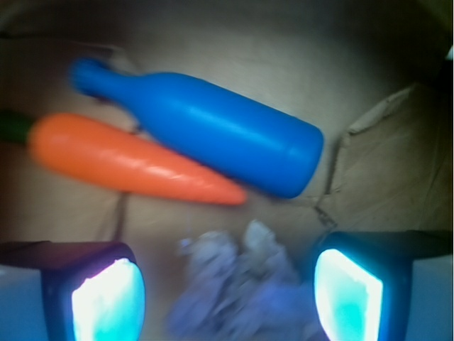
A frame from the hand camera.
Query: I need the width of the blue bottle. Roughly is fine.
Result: 3 centimetres
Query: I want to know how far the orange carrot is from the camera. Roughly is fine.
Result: 9 centimetres
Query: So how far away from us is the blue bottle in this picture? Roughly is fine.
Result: 9 centimetres
